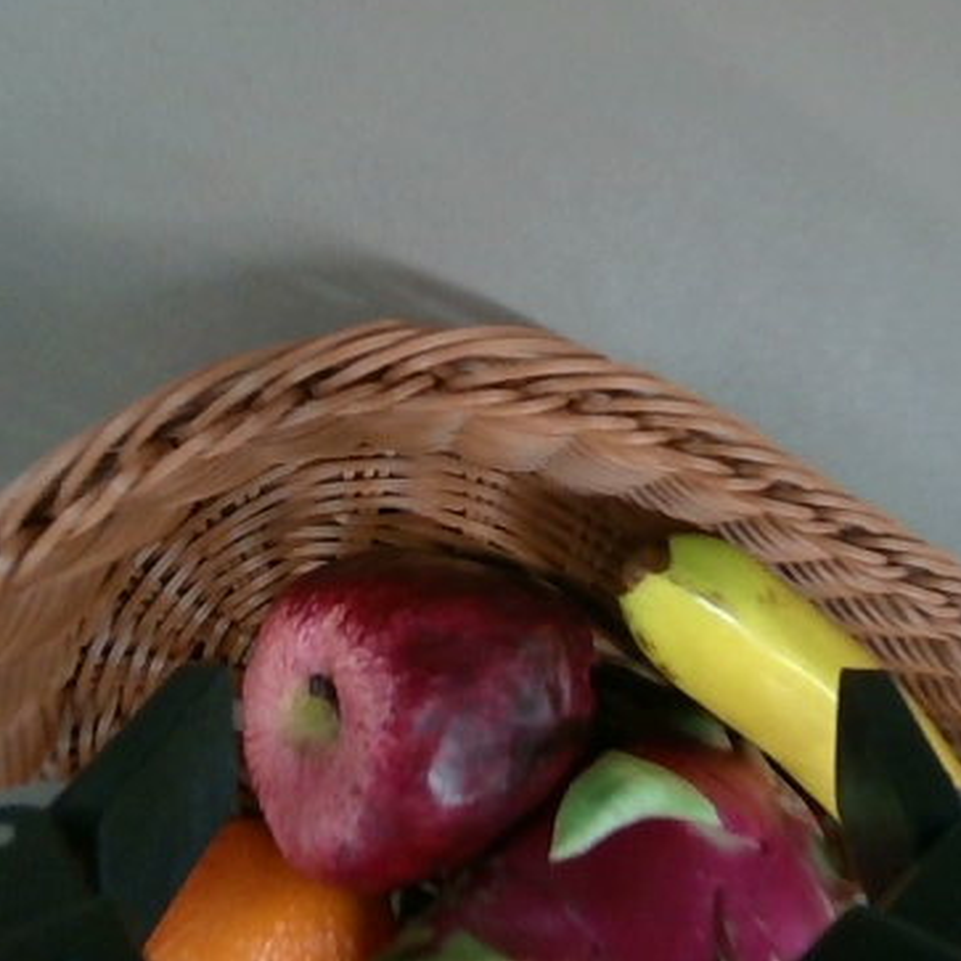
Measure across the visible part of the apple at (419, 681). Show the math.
Actual size ≈ 7.0 cm
Endpoints: (419, 551), (419, 880)
Size in pixels = 880 - 551 = 329 px
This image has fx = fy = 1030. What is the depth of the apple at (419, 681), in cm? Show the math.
Depth = focal length · actual size / size in pixels = 1030 · 7.0 / 329 = 21.9 cm
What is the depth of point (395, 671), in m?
0.213
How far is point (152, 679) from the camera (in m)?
0.252
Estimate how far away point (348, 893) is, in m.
0.234
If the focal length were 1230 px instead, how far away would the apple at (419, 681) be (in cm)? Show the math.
Depth = focal length · actual size / size in pixels = 1230 · 7.0 / 329 = 26.2 cm
